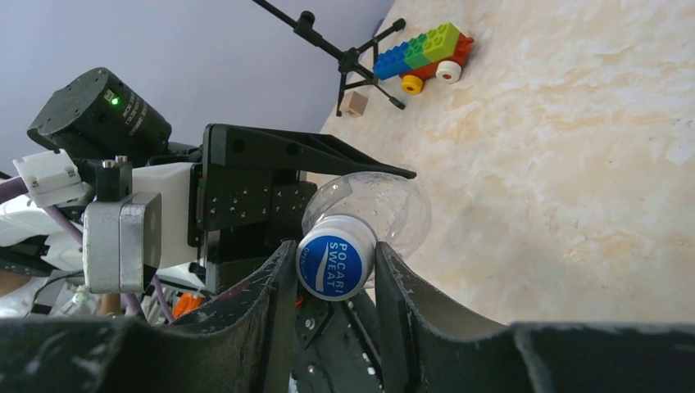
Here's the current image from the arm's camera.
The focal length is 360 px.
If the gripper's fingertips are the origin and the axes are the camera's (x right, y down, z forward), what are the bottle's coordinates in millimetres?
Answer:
(15, -15, 40)
